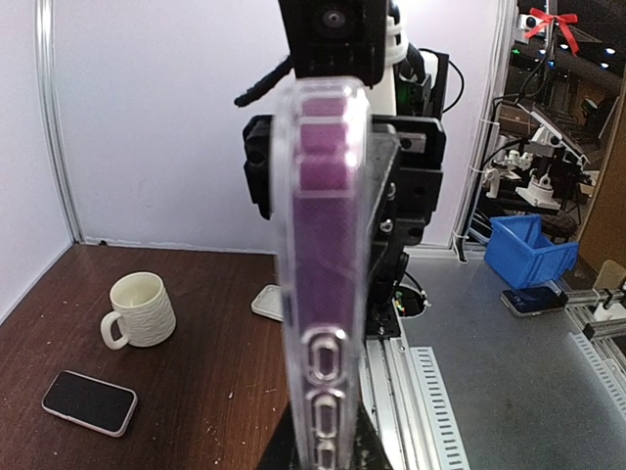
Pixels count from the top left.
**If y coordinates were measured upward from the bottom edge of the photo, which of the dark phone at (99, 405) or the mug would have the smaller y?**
The dark phone

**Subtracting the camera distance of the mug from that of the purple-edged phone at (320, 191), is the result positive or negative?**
Negative

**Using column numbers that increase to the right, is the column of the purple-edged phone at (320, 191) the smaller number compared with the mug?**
No

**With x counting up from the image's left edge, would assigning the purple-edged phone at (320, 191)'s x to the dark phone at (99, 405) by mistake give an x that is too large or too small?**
Too large

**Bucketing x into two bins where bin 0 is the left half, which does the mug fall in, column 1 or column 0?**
Column 0

